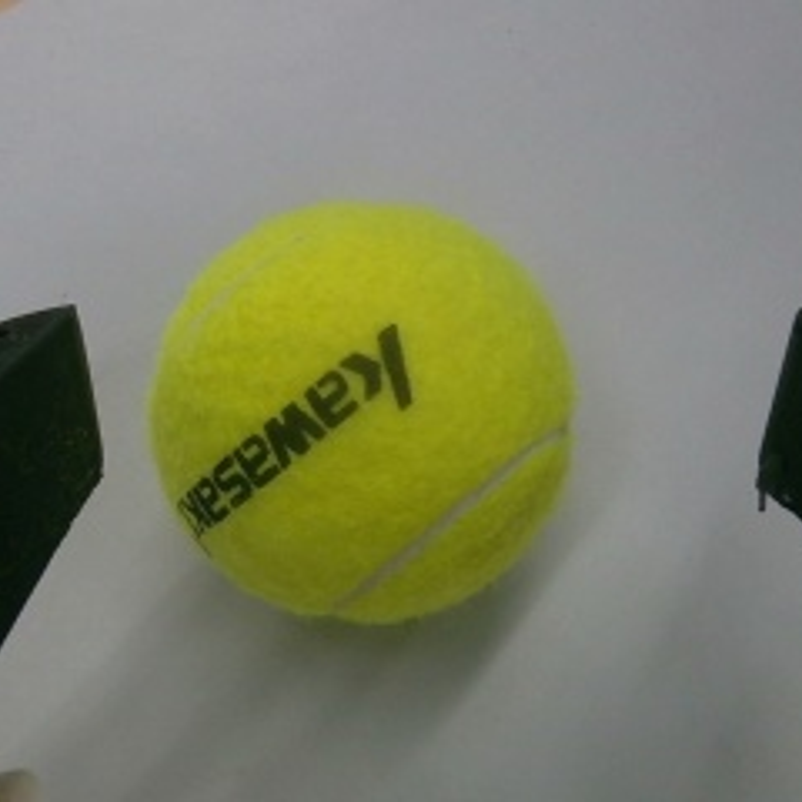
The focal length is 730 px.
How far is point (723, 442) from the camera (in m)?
0.156
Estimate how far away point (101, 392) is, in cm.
15.4
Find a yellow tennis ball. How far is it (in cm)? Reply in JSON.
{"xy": [362, 392], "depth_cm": 8.6}
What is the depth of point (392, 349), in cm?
8.7
